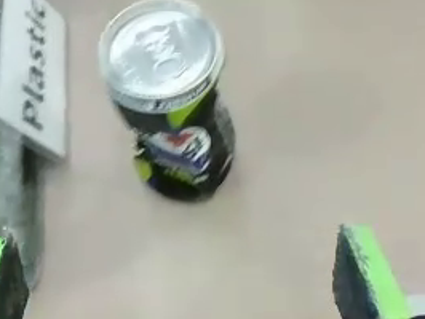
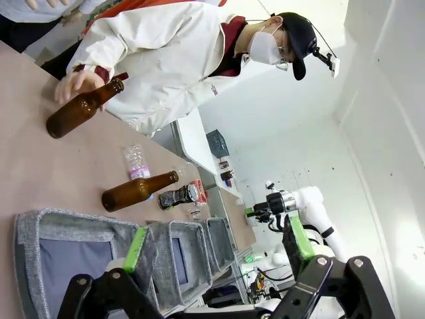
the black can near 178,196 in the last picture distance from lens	76.8 cm.
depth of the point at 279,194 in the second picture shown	100.2 cm.
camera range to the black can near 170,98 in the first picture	23.9 cm.
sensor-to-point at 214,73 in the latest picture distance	78.9 cm.
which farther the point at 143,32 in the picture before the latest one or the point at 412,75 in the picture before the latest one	The point at 412,75 in the picture before the latest one.
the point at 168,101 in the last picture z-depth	80.8 cm.
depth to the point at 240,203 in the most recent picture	270.1 cm.
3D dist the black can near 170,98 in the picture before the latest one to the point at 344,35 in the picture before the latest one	20.3 cm.
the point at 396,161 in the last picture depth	205.6 cm.
